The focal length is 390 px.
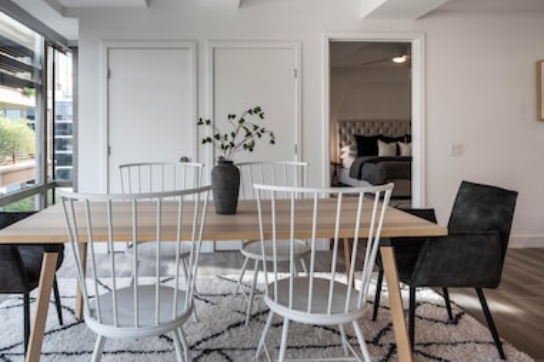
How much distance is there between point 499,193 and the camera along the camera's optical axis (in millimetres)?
2312

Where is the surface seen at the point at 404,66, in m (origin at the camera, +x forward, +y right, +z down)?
(7.65, 2.45, -2.21)

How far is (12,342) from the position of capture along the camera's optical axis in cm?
202

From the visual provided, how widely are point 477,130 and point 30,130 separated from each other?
4.69 metres

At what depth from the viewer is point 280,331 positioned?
2.33m

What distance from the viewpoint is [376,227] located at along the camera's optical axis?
1.92m

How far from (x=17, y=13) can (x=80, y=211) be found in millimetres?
2539

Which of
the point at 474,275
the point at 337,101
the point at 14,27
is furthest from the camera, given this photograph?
the point at 337,101

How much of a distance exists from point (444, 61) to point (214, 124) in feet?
7.79

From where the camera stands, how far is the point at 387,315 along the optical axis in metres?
2.64

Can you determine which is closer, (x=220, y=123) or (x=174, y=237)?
(x=174, y=237)

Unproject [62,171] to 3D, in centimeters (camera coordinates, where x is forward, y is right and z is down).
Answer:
(468, -269, -12)

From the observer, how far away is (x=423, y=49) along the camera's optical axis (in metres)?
4.02

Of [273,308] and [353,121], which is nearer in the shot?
[273,308]

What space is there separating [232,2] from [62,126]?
9.05 feet

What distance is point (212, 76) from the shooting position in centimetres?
370

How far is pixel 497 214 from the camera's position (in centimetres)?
229

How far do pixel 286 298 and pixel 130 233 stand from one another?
727 millimetres

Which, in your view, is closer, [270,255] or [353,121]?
[270,255]

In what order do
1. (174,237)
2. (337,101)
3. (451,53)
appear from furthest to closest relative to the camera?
(337,101) > (451,53) > (174,237)

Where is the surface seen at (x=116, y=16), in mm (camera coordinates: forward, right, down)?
(3529, -1532, -1619)

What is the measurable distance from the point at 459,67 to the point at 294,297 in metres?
3.34

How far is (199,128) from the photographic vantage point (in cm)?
373
